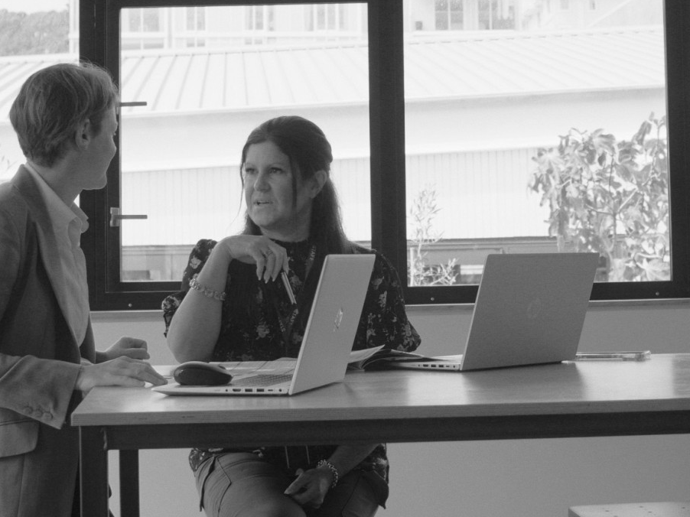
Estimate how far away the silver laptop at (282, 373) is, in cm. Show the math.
Edges: (174, 396), (372, 255)
Actual span ≈ 38.7 cm
Span in pixels = √((372 - 174)² + (396 - 255)²) = 243 px
Focal length ≈ 890 px
Distance from the camera = focal length · actual span / span in pixels = 890 · 38.7 / 243 = 141.7 cm
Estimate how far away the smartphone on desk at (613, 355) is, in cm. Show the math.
Edges: (575, 358), (650, 355)
Actual span ≈ 16.0 cm
Span in pixels = √((650 - 575)² + (358 - 355)²) = 75 px
Distance from the camera = focal length · actual span / span in pixels = 890 · 16.0 / 75 = 189.9 cm
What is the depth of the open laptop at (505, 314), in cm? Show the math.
Edges: (394, 363), (576, 357)
Actual span ≈ 34.5 cm
Span in pixels = √((576 - 394)² + (363 - 357)²) = 182 px
Distance from the camera = focal length · actual span / span in pixels = 890 · 34.5 / 182 = 168.7 cm
